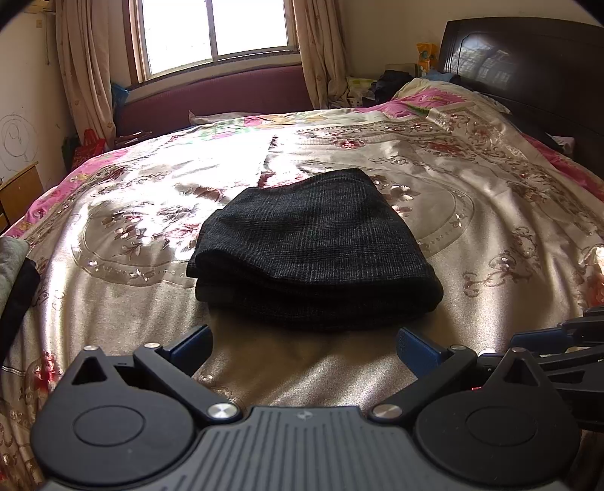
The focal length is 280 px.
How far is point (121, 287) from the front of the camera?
0.905 ft

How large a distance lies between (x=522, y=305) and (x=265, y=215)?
28.2 centimetres

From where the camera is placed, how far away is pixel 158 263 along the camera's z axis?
30.4cm

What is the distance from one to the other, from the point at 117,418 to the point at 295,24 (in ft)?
7.983

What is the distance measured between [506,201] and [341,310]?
1.271 ft

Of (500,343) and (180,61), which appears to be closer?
(500,343)

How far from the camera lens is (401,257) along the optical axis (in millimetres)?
230

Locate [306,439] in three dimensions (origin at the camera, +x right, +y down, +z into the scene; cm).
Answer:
(0.1, 3.8, 5.1)

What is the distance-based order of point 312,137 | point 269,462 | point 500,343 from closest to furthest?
point 269,462 < point 500,343 < point 312,137

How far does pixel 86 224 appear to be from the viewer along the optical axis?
40.6 cm

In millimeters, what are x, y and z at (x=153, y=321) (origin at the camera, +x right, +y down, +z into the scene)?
(-140, 57, 233)

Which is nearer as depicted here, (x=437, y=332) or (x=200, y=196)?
(x=437, y=332)

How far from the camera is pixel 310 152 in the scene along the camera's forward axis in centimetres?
62.7

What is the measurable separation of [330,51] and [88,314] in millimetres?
2269

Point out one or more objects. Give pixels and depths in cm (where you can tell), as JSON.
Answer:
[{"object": "bed", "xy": [471, 234], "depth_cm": 31.2}, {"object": "pants", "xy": [313, 253], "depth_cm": 25.1}, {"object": "dark headboard", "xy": [529, 64]}, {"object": "window", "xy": [214, 30]}]

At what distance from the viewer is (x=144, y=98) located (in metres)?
1.734

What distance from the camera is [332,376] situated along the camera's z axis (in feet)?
0.616

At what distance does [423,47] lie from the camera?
1.268m
